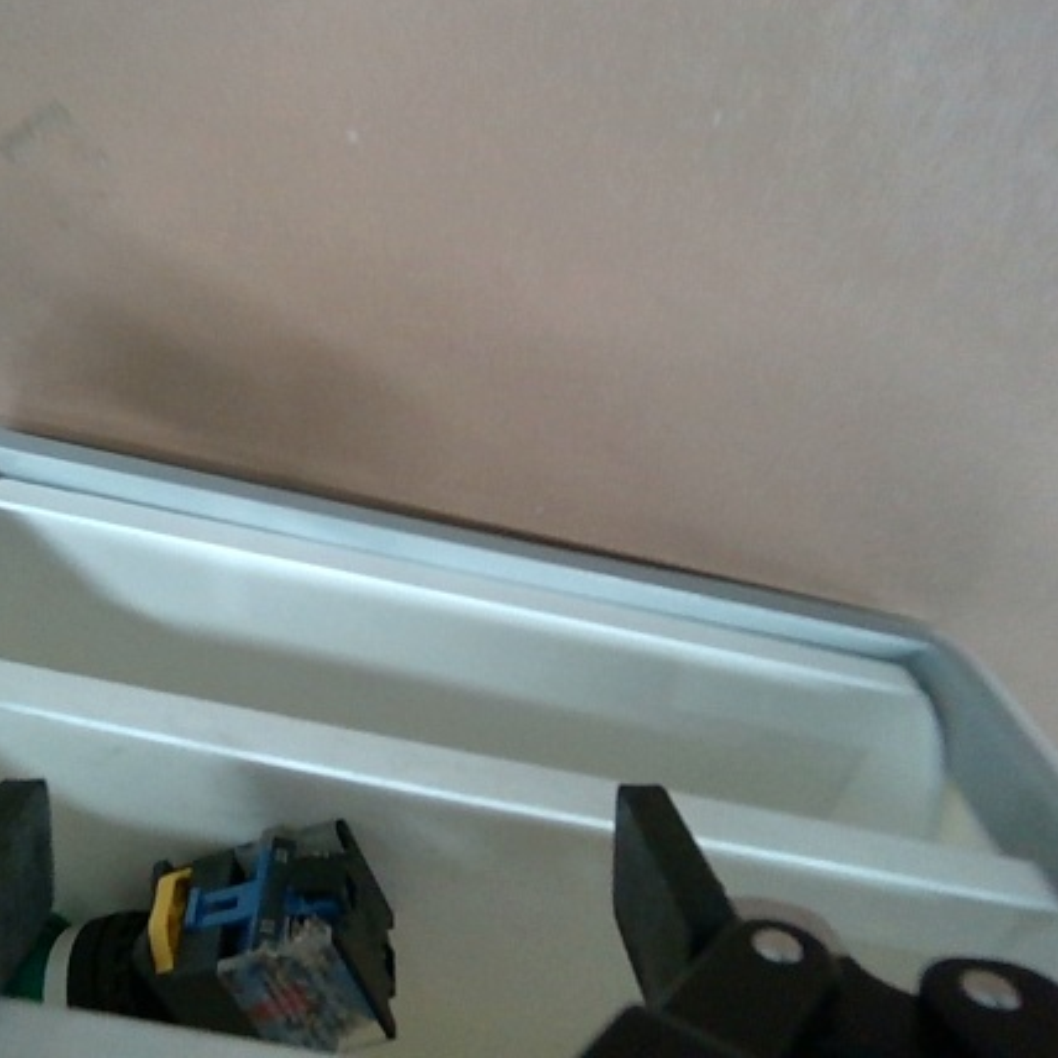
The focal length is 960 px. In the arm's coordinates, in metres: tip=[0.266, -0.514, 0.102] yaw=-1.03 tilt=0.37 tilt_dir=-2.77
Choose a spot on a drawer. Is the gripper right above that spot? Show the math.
Drawer: at (411, 611)
Spot straight below the gripper: (344, 762)
Error right in the picture ≈ 0.010 m
Error up in the picture ≈ -0.009 m (measured parallel to the ground, though from here the point appears above the landing spot)
Picture right, in the arm's axes = (cos(yaw), sin(yaw)) = (cos(-1.03), sin(-1.03)) = (0.515, -0.857)
Picture up, in the arm's axes = (-sin(yaw), cos(yaw)) = (0.857, 0.515)
Move = error right · picture right + error up · picture up = 0.010 · (0.515, -0.857) + (-0.009) · (0.857, 0.515) = (-0.003, -0.013) m
Goal = tip + move = (0.266, -0.514) + (-0.003, -0.013) = (0.263, -0.527) m
Length of the move = √((-0.003)² + (-0.013)²) = 0.013 m
Lined up (within 0.02 m)? 0.013 < 0.02, so yes
